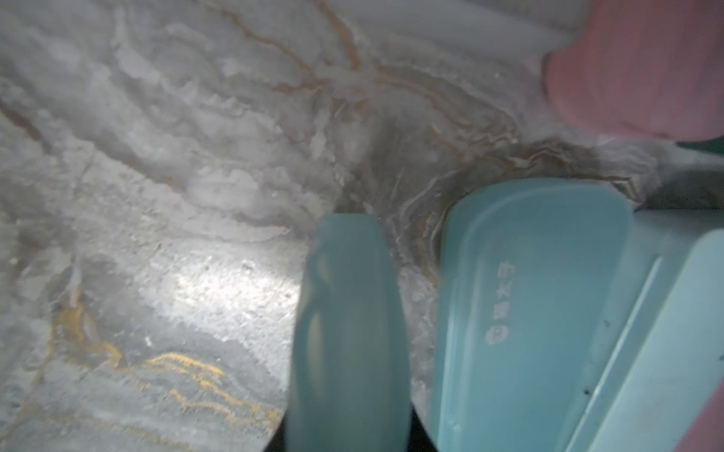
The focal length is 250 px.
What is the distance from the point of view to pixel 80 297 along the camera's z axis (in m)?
0.096

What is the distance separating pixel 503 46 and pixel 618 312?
12.5 centimetres

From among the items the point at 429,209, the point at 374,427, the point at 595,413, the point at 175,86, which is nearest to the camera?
the point at 374,427

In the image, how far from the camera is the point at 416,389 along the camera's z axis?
0.452ft

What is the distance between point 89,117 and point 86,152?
0.035 feet

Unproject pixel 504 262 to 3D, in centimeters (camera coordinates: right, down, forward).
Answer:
(6.0, 1.5, 10.0)

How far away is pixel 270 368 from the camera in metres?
0.120

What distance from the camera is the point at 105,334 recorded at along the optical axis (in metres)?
0.103

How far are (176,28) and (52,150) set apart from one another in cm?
5.4

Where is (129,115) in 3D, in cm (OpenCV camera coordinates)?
(-7.0, -3.1, 7.9)

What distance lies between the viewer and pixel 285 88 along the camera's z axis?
0.083 m

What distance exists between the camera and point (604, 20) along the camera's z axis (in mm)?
82

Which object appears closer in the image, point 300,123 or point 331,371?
point 331,371

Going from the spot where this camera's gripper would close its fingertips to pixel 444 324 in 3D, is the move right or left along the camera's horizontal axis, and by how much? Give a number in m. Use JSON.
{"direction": "right", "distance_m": 0.041}

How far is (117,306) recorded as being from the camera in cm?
10.0

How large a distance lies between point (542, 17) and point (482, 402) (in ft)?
0.487

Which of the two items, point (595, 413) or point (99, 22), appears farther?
point (595, 413)

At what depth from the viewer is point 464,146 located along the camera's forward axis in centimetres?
9.7

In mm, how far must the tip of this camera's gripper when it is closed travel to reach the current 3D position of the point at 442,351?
46

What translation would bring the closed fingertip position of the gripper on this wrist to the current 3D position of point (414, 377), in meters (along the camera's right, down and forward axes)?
(0.033, 0.027, 0.040)

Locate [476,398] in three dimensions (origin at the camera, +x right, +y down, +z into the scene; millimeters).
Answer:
(59, 78, 120)

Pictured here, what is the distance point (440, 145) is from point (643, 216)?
103mm

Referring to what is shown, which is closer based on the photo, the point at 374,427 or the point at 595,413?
the point at 374,427

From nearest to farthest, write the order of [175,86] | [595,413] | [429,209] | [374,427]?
1. [374,427]
2. [175,86]
3. [429,209]
4. [595,413]

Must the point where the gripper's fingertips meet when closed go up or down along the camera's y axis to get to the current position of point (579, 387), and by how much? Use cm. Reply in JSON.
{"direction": "down", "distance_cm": 2.9}

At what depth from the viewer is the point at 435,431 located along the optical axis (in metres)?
0.126
